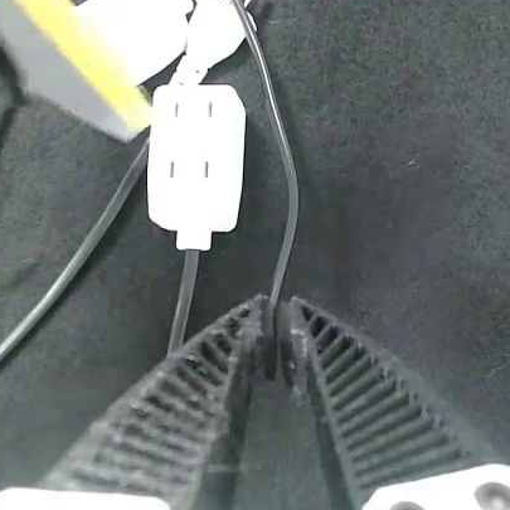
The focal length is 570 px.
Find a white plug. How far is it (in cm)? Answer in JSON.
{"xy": [195, 163], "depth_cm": 19.2}
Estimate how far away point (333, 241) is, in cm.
20.3
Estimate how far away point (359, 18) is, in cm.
22.2
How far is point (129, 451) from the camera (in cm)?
8.9
